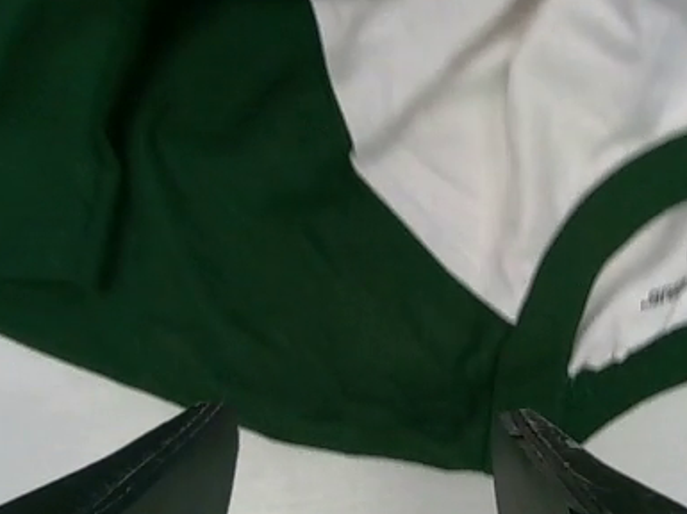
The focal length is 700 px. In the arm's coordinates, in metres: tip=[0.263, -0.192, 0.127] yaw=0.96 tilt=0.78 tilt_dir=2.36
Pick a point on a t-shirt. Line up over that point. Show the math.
T-shirt: at (372, 177)
Spot straight below the gripper: (327, 354)
Gap right in the image ≈ 0.017 m
Gap up in the image ≈ 0.063 m
Image right, in the arm's axes = (cos(yaw), sin(yaw)) = (cos(0.96), sin(0.96)) = (0.574, 0.819)
Image up, in the arm's axes = (-sin(yaw), cos(yaw)) = (-0.819, 0.574)
Move = gap right · image right + gap up · image up = 0.017 · (0.574, 0.819) + 0.063 · (-0.819, 0.574) = (-0.042, 0.050) m
New position = tip + move = (0.263, -0.192) + (-0.042, 0.050) = (0.221, -0.142) m
Distance to move = √((-0.042)² + 0.050²) = 0.065 m
Lined up to begin with (within 0.02 m)? 0.065 ≥ 0.02, so no
